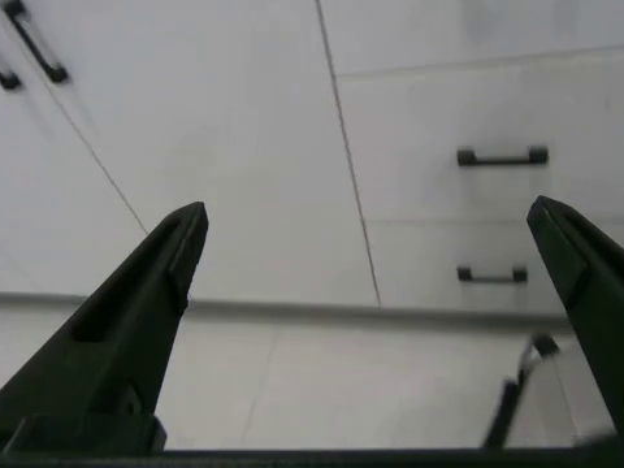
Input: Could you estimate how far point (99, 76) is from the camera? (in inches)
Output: 21.0
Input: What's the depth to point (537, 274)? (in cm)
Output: 59.0
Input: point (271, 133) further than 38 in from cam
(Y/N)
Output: N
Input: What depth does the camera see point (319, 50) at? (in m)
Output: 0.450
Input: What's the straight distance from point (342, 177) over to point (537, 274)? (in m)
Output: 0.316
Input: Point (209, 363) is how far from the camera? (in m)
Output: 0.824
